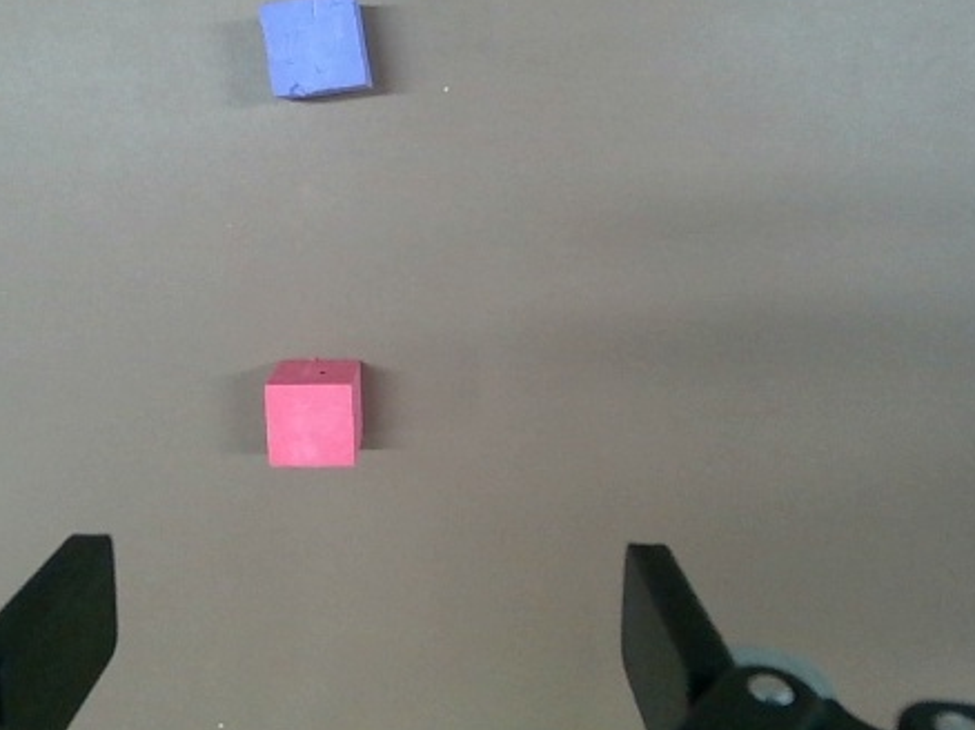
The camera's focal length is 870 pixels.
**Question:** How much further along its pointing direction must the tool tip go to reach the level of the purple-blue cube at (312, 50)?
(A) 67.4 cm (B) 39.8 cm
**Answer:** B

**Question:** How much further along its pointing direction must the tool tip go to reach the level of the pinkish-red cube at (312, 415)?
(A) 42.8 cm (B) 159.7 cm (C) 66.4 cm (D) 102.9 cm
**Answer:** A

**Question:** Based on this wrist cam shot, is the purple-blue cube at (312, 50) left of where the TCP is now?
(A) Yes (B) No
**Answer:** A

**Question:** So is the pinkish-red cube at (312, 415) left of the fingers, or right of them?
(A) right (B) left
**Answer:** B

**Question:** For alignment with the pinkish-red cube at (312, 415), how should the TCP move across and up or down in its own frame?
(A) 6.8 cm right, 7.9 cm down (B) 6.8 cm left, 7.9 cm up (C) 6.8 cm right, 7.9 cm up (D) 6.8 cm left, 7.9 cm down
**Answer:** D

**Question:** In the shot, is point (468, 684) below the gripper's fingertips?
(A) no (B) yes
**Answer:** B

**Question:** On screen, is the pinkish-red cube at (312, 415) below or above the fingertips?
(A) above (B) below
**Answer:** A

